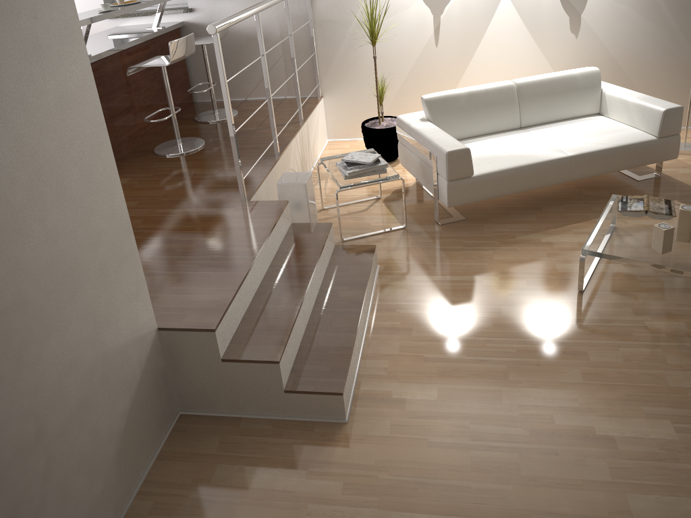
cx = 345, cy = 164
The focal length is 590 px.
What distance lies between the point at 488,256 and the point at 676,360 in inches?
45.7

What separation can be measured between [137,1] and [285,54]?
1417 millimetres

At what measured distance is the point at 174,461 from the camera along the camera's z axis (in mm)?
2359

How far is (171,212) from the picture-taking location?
349cm

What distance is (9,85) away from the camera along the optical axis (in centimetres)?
166

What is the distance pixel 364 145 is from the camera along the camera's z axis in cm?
557

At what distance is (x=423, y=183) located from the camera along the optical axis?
13.6ft

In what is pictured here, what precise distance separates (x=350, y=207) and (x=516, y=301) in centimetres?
156

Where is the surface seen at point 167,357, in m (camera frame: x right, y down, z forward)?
(-0.75, 0.81, 2.49)

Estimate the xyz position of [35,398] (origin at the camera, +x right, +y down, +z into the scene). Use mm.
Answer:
(-907, 684, 1728)

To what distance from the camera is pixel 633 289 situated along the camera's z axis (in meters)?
3.12

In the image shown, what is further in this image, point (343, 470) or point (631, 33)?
point (631, 33)

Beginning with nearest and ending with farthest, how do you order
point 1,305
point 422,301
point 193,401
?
point 1,305 → point 193,401 → point 422,301

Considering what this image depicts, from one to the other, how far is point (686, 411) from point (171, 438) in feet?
6.87

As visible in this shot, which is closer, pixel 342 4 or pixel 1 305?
pixel 1 305

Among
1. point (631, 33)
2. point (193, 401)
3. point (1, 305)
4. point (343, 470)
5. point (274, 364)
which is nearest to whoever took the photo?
point (1, 305)

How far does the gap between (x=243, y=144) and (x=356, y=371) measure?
2.26m

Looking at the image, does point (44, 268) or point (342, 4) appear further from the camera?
point (342, 4)

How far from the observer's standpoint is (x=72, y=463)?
6.19 feet

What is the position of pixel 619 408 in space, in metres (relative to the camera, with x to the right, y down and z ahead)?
(1.11, 0.99, 2.40)

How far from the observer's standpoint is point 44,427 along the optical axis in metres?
1.76

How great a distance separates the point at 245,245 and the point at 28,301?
54.3 inches

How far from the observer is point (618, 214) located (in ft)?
11.1
